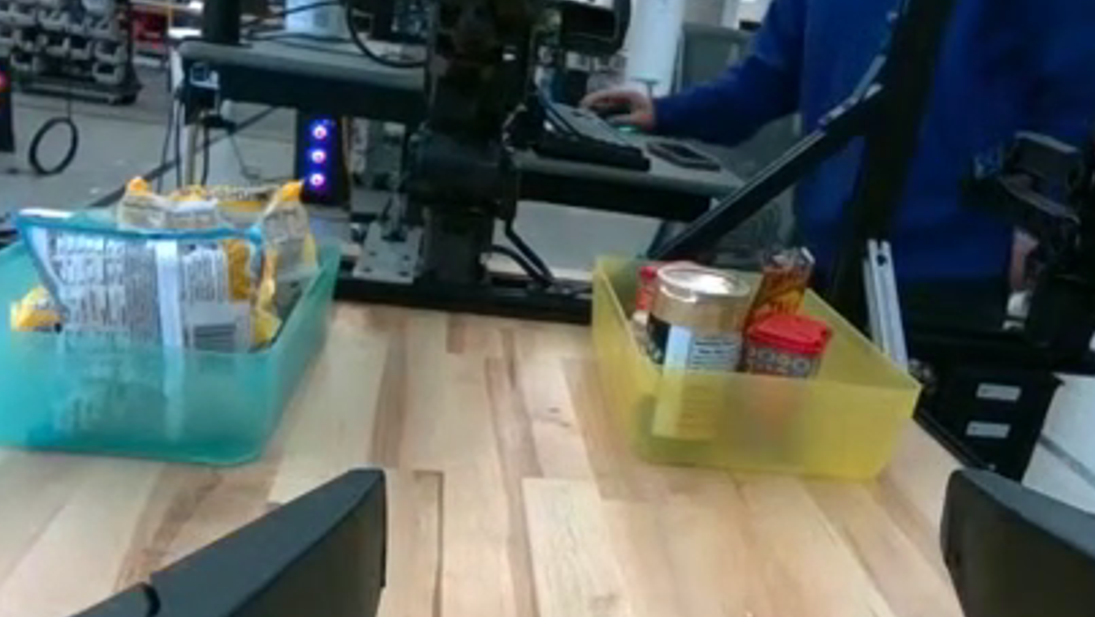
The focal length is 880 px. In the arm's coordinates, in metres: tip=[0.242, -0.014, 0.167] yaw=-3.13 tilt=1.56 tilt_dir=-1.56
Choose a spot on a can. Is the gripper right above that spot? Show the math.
Can: at (699, 313)
Where the gripper would land: below the image
Offset right in the image ≈ 0.064 m
Offset up in the image ≈ 0.396 m
Image right, in the arm's axes = (cos(yaw), sin(yaw)) = (cos(-3.13), sin(-3.13)) = (-1.000, -0.012)
Image up, in the arm's axes = (-sin(yaw), cos(yaw)) = (0.012, -1.000)
Move = offset right · image right + offset up · image up = 0.064 · (-1.000, -0.012) + 0.396 · (0.012, -1.000) = (-0.059, -0.397) m
Goal = tip + move = (0.242, -0.014) + (-0.059, -0.397) = (0.183, -0.411) m
Length of the move = √((-0.059)² + (-0.397)²) = 0.401 m
Lined up (within 0.02 m)? 0.401 ≥ 0.02, so no
